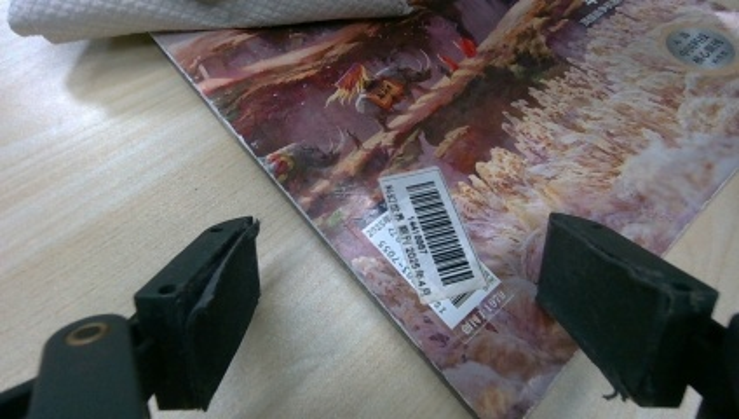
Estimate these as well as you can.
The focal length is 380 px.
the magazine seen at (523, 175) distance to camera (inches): 4.6
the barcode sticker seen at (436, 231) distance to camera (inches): 4.2
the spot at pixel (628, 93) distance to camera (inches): 5.4
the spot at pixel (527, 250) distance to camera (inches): 4.2
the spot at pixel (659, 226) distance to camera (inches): 4.3
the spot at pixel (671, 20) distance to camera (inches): 6.2
